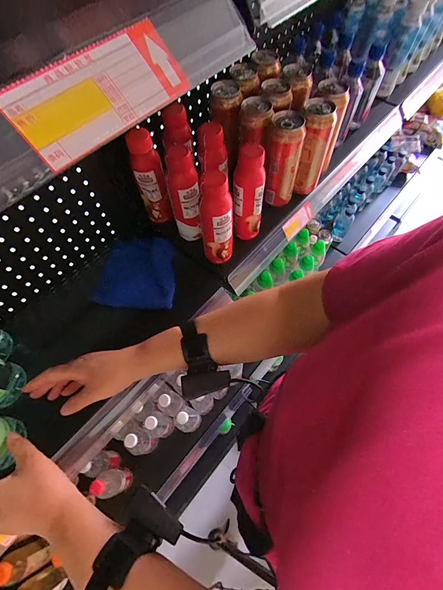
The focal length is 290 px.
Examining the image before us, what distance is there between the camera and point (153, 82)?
0.164 m

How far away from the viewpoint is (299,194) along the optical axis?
0.586m

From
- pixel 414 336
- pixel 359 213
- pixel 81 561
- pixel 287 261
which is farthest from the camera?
pixel 359 213

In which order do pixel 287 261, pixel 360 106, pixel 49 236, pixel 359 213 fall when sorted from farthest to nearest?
pixel 359 213, pixel 287 261, pixel 360 106, pixel 49 236

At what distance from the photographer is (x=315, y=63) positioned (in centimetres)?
66.4

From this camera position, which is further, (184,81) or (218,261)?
(218,261)

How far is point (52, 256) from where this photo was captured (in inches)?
19.86

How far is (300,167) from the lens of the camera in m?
0.556

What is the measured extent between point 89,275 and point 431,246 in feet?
1.822

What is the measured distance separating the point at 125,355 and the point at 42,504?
0.180 metres

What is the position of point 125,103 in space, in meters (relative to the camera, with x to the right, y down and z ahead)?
(-0.050, -0.101, 0.153)

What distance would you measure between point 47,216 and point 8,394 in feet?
0.929

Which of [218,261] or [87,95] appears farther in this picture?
[218,261]

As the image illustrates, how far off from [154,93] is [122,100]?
24 millimetres

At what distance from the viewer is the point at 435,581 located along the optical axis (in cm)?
14.4

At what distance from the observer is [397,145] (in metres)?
1.232

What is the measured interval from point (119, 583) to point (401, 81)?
3.576 ft

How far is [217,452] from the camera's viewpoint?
42.76 inches

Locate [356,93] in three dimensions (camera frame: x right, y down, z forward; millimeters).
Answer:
(265, -396, 574)

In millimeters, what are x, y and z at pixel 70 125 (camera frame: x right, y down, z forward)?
(-81, -91, 157)

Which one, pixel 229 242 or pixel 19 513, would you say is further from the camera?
pixel 229 242

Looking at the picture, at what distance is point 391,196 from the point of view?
50.44 inches

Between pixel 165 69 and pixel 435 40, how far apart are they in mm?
934
